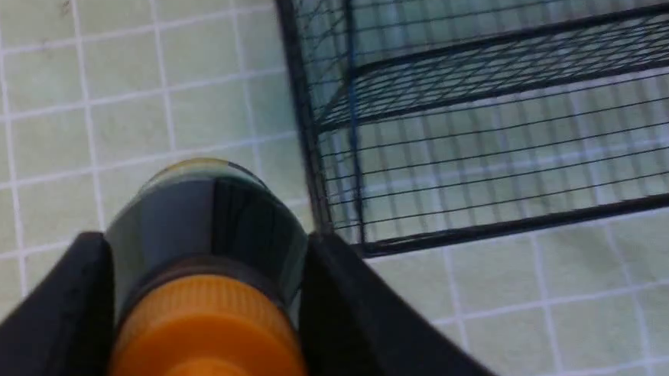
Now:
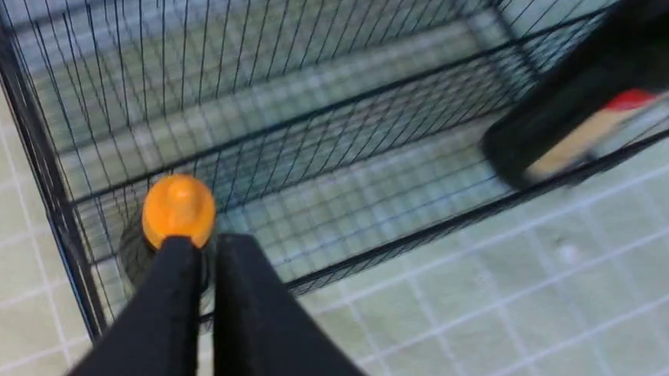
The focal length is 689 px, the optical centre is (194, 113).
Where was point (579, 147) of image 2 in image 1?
out of view
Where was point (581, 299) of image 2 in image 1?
out of view
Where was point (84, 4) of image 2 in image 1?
out of view
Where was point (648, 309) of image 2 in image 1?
out of view
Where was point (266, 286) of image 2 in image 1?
on the gripper
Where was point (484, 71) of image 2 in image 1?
out of view
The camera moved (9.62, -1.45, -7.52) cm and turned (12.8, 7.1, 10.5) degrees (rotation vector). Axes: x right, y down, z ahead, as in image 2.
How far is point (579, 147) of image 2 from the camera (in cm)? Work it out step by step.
In image 1: out of view, so can't triangulate
Estimated depth ≈ 38.8 cm
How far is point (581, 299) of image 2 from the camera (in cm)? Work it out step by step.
In image 1: out of view, so can't triangulate
Estimated depth ≈ 47.8 cm
